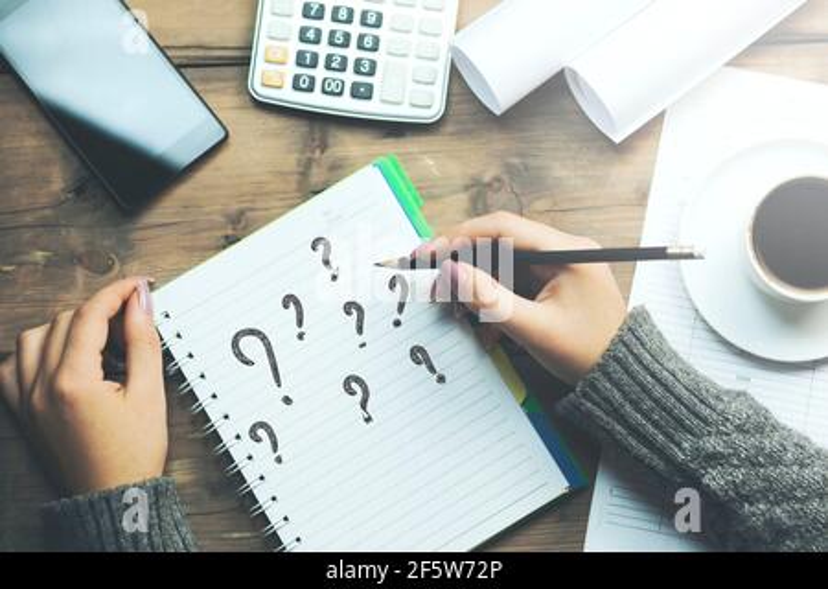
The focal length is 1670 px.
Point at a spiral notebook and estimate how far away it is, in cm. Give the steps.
Pixel: (357, 383)
Edges: (229, 251), (497, 531)
Span in the image = sqrt((497 - 229)**2 + (531 - 251)**2) = 388 px
Real span ~ 21.5 cm
Distance = focal length * real span / span in the image = 1670 * 21.5 / 388 = 92.5 cm
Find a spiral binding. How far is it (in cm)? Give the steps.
Pixel: (227, 438)
Edges: (161, 313), (289, 551)
Span in the image = sqrt((289 - 161)**2 + (551 - 313)**2) = 270 px
Real span ~ 15.0 cm
Distance = focal length * real span / span in the image = 1670 * 15.0 / 270 = 92.8 cm
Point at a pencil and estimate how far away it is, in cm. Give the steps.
Pixel: (563, 256)
Edges: (376, 264), (700, 253)
Span in the image = sqrt((700 - 376)**2 + (264 - 253)**2) = 324 px
Real span ~ 16.9 cm
Distance = focal length * real span / span in the image = 1670 * 16.9 / 324 = 87.1 cm
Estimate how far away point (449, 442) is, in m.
0.924
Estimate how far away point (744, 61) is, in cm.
93.8
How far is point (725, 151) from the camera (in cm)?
93.5
